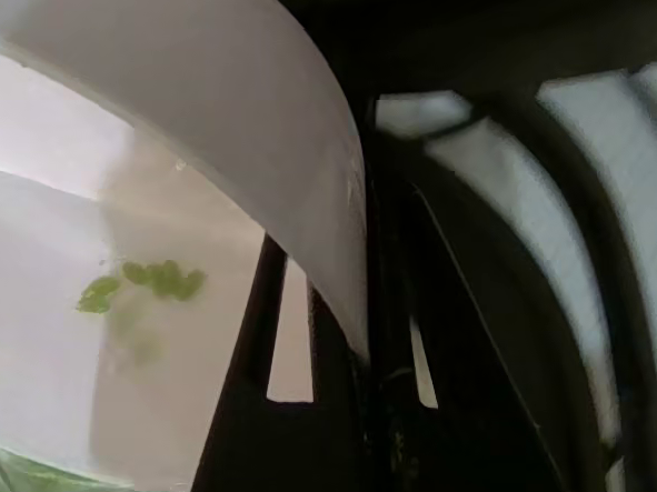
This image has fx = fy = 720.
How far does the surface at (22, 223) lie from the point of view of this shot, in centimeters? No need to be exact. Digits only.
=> 18
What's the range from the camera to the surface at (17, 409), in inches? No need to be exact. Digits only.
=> 7
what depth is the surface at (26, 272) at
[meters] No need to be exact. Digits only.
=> 0.18
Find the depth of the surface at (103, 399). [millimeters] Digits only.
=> 182
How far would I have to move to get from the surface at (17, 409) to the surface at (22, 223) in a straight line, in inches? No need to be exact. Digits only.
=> 2
